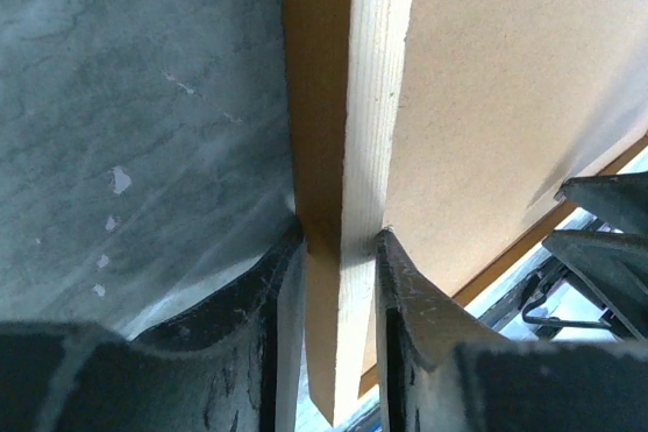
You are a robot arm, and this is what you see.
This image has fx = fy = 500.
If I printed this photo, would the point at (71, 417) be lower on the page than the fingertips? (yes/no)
yes
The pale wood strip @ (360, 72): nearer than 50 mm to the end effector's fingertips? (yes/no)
no
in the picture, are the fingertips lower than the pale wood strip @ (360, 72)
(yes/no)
yes
